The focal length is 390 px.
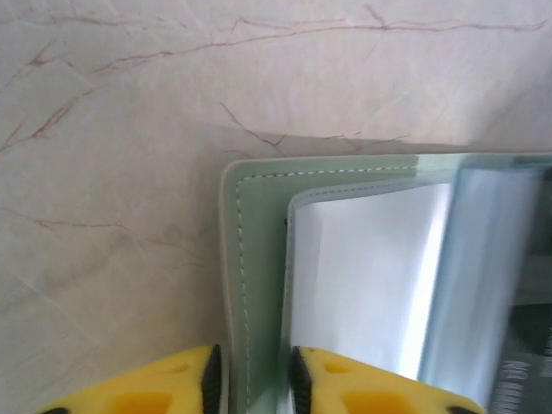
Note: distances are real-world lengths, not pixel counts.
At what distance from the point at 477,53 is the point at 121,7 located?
96mm

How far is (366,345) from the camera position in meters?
0.119

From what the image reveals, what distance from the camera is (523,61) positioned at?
0.407ft

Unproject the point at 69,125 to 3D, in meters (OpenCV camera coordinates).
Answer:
(-0.038, -0.015, 0.070)

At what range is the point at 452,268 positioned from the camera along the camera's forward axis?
0.130 metres

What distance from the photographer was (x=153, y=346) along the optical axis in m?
0.090

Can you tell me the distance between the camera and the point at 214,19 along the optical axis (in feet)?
0.256

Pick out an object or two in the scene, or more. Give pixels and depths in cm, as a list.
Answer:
- dark panel (548, 349): 12.5 cm
- card holder (258, 238): 9.2 cm

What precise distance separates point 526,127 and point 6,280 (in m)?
0.153

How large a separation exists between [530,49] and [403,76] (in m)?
0.051

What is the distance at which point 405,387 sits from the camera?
0.069m

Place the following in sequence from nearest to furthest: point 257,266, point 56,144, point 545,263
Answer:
point 56,144
point 257,266
point 545,263

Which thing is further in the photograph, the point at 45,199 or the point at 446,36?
the point at 446,36

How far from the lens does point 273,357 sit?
3.95 inches

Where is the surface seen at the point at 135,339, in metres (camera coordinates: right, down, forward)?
(-0.032, 0.031, 0.088)

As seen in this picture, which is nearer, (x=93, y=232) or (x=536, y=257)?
(x=93, y=232)

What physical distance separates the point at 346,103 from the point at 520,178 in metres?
0.063

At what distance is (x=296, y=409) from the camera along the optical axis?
87 millimetres
